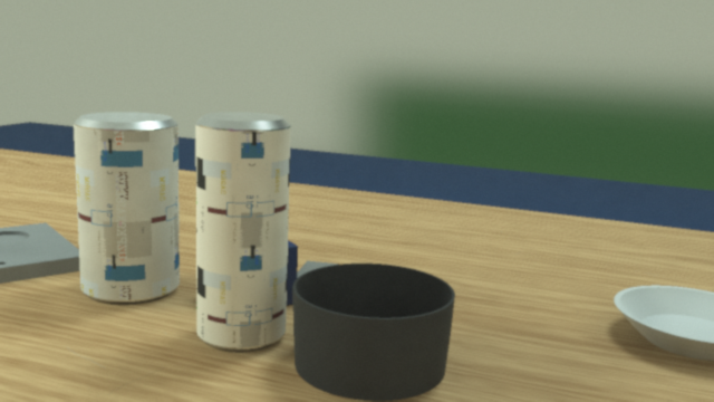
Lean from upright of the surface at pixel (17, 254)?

90 degrees.

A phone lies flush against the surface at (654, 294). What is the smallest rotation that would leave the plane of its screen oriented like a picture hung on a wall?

44 degrees.

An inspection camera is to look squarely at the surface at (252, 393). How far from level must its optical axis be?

90 degrees.

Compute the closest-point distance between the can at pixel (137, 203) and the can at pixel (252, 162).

5.4 centimeters.

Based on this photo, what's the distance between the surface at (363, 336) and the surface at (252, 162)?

11.1 centimeters.

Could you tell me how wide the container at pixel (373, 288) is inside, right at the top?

8.7 centimeters.

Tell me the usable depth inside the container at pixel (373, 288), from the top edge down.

4.3 centimeters.

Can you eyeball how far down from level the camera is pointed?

13 degrees.

